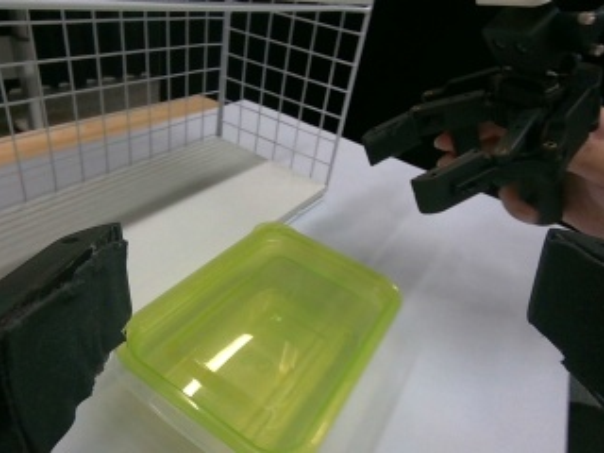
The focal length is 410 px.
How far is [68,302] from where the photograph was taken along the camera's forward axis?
0.07 m

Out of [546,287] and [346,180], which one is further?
[346,180]

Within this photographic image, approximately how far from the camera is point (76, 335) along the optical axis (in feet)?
0.23

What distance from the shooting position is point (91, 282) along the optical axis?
0.07m

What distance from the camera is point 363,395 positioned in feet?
0.83

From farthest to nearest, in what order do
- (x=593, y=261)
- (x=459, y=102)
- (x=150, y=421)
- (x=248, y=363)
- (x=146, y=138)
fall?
(x=146, y=138) > (x=459, y=102) > (x=248, y=363) > (x=150, y=421) > (x=593, y=261)

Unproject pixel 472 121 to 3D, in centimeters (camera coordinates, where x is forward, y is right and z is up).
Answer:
(28.0, 11.6, 7.1)

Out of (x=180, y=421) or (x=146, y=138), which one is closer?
(x=180, y=421)

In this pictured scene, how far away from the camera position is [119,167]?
0.39 m

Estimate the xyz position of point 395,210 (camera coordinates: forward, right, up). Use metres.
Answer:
(0.455, 0.102, 0.018)

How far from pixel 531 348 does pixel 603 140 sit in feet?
0.52

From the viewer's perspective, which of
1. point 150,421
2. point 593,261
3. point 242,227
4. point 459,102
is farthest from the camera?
point 242,227

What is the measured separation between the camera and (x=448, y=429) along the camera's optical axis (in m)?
0.25

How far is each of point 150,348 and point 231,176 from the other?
0.714 ft

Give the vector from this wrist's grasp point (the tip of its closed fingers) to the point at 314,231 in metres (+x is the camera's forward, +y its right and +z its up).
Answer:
(0.280, 0.005, 0.003)

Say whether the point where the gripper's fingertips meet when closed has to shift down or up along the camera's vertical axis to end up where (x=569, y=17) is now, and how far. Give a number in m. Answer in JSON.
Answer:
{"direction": "up", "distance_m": 0.112}

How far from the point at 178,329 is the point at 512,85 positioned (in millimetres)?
252

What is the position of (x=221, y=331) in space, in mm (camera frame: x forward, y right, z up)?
(263, -52, -68)

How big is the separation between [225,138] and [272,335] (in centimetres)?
32.4

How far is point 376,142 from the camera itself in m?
0.29

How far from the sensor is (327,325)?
0.917 ft

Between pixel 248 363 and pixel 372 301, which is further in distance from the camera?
pixel 372 301

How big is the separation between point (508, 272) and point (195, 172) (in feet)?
1.05

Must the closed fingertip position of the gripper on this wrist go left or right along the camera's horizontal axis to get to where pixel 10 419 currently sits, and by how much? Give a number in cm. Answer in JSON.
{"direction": "left", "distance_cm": 4.7}

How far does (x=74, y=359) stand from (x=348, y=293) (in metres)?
0.23

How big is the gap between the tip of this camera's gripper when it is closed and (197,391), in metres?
0.16

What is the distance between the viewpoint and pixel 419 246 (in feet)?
1.33
